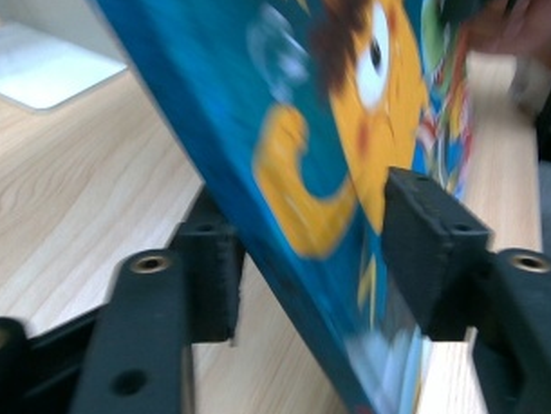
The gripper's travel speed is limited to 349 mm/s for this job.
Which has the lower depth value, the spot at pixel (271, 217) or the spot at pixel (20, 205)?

The spot at pixel (271, 217).

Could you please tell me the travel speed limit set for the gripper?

349 mm/s

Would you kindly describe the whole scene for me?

A black two-fingered gripper is positioned around a thin, colourful item with a cartoon-style picture, tilted above a light wood-grain surface. A flat white object lies at the top left, and part of a hand appears blurred at the top right. The image is somewhat blurry.

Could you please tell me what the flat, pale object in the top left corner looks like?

A white panel with rounded corners

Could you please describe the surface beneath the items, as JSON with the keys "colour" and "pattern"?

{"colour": "light beige", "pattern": "wood grain"}

